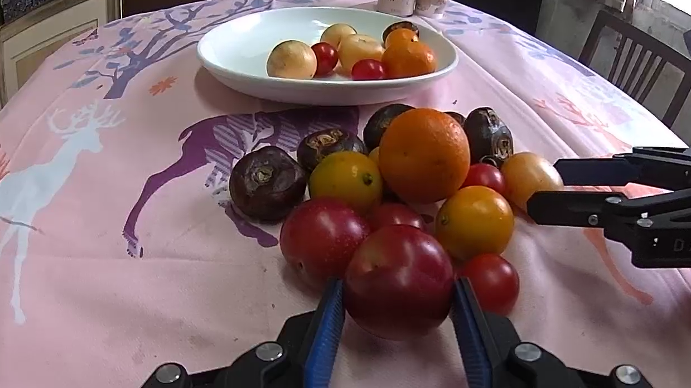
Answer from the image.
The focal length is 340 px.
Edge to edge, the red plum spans 3.7 cm.
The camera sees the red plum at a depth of 10.7 cm.
